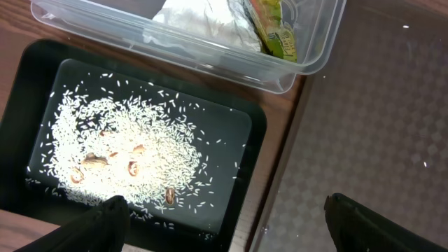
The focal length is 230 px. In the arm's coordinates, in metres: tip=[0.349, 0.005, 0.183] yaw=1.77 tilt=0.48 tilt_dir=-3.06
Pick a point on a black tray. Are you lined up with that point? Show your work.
Black tray: at (54, 63)
Spot straight below the gripper: (215, 156)
Error right in the image ≈ -0.195 m
Error up in the image ≈ 0.112 m
Image right, in the arm's axes = (cos(yaw), sin(yaw)) = (cos(1.77), sin(1.77)) = (-0.198, 0.980)
Image up, in the arm's axes = (-sin(yaw), cos(yaw)) = (-0.980, -0.198)
Move = error right × image right + error up × image up = -0.195 × (-0.198, 0.980) + 0.112 × (-0.980, -0.198) = (-0.071, -0.213) m
Goal = tip + move = (0.349, 0.005) + (-0.071, -0.213) = (0.278, -0.208) m
Distance to move = √((-0.071)² + (-0.213)²) = 0.225 m
Lined up (within 0.02 m)? 0.225 ≥ 0.02, so no
